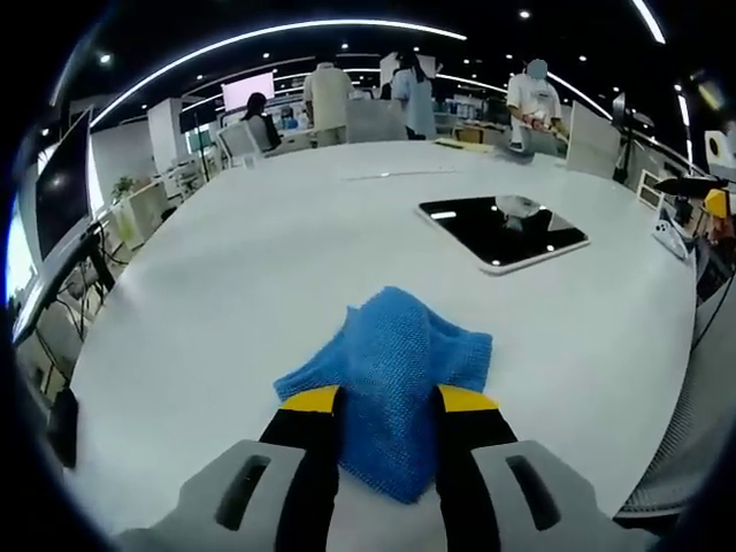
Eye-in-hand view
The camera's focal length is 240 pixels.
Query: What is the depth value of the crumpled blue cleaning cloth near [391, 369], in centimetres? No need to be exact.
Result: About 11 cm.
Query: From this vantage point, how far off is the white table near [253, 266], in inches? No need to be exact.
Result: About 9 in.
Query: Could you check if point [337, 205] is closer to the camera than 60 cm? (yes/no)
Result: Yes.
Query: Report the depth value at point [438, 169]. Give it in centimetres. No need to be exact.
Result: About 52 cm.
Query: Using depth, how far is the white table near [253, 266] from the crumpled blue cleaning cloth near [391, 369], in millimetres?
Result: About 202 mm.
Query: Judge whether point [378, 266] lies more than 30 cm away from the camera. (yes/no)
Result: No.
